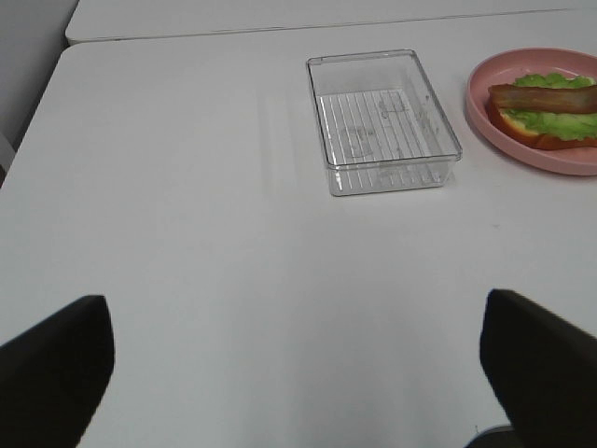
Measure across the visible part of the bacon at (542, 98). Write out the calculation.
True span ≈ 2.5 cm
Edge pixels: (542, 110), (543, 87)
Apparent span = √((543 - 542)² + (110 - 87)²) = 23 px
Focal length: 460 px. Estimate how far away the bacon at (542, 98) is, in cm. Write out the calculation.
Distance = focal length · true span / apparent span = 460 · 2.5 / 23 = 50.0 cm
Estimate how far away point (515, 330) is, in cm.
10.5
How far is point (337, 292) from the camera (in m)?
0.40
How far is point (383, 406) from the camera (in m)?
0.34
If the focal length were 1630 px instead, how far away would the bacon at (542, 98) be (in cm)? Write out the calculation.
Distance = focal length · true span / apparent span = 1630 · 2.5 / 23 = 177.2 cm
